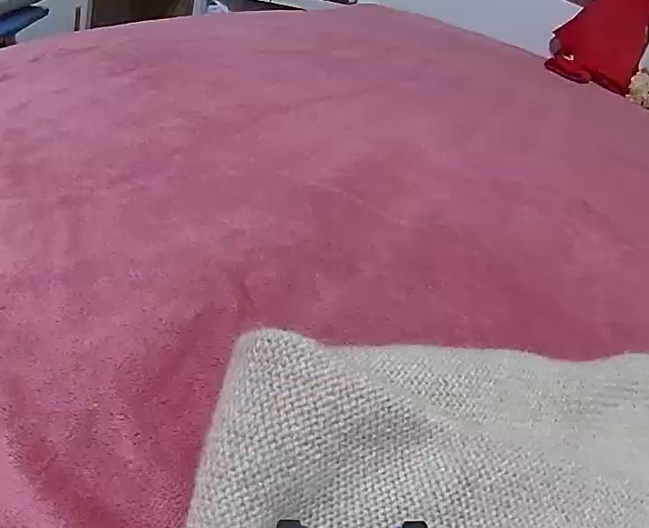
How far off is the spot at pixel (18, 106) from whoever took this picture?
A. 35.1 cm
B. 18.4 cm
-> A
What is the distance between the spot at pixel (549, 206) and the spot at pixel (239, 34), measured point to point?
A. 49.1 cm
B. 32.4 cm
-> A
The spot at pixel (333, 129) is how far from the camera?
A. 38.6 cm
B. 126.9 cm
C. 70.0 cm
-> A
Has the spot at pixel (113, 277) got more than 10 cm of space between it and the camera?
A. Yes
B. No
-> A
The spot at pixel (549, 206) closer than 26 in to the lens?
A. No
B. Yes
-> B
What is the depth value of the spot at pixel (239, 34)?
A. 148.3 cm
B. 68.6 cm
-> B
